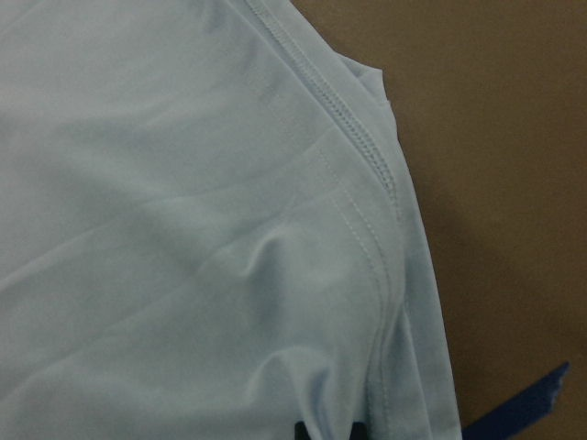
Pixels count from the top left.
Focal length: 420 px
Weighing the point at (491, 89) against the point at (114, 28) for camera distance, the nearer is the point at (491, 89).
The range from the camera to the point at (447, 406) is 15cm.
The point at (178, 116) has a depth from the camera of 22cm.
